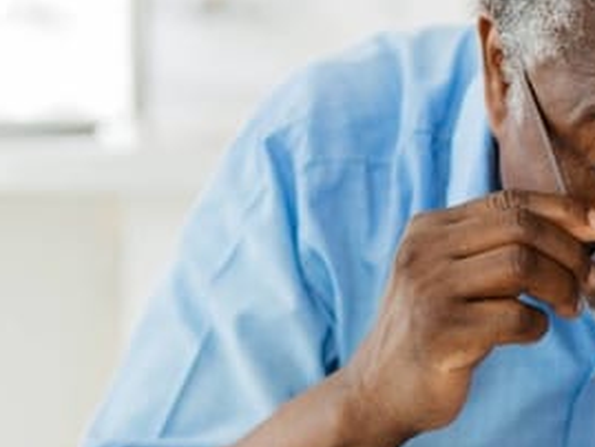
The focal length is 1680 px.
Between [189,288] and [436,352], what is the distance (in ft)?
0.84

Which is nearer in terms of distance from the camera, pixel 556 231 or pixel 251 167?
pixel 556 231

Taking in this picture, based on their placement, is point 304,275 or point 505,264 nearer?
point 505,264

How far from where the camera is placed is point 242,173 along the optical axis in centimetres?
118

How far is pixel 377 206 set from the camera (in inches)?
45.0

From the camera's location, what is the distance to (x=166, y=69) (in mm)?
5762

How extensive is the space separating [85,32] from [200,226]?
14.0 feet

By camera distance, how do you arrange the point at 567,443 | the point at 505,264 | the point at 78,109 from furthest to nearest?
the point at 78,109 → the point at 567,443 → the point at 505,264

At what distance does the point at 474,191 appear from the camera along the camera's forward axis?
43.9 inches

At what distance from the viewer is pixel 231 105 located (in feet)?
18.9

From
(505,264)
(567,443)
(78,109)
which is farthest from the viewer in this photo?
(78,109)

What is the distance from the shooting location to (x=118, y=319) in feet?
6.09

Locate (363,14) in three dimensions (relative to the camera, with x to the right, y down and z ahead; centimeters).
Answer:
(22, -70, 563)

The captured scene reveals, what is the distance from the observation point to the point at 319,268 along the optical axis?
3.69ft

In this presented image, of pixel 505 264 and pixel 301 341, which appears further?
pixel 301 341

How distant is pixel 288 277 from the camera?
1113mm

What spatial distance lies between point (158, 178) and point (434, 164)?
691 mm

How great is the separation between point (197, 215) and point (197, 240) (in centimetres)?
2

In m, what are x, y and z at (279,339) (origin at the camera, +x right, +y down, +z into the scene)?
(-0.01, 0.08, 1.11)

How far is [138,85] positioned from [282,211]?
115cm

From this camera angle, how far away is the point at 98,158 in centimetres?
181

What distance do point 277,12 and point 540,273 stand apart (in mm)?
4814

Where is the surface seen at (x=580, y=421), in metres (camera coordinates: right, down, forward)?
(0.19, 0.13, 1.10)
